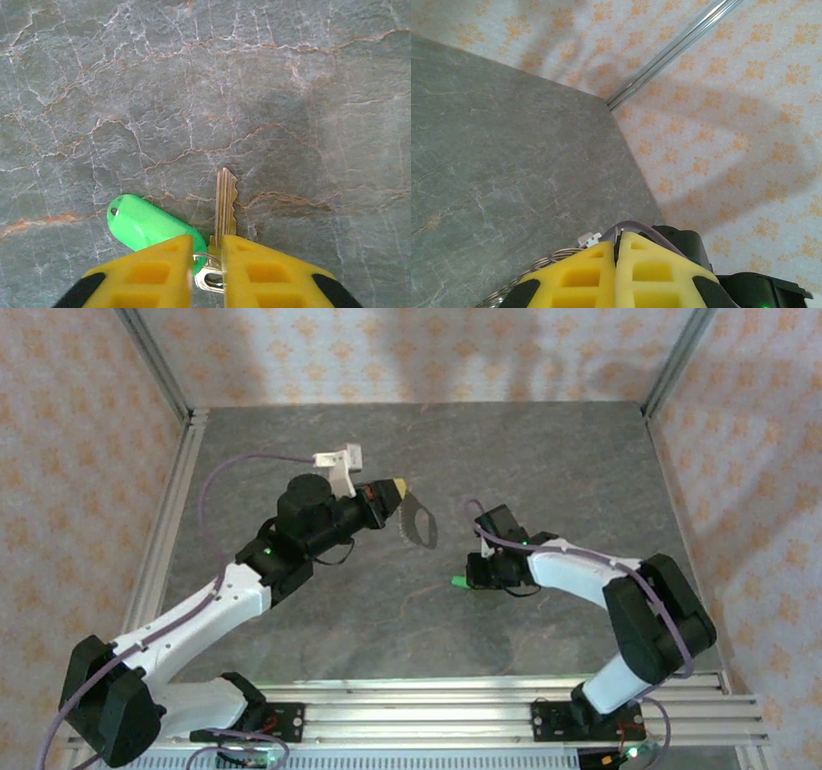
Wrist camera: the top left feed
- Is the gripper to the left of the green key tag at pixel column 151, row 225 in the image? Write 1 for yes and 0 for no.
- 0
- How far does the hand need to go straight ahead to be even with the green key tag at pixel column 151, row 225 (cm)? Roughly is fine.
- Roughly 1 cm
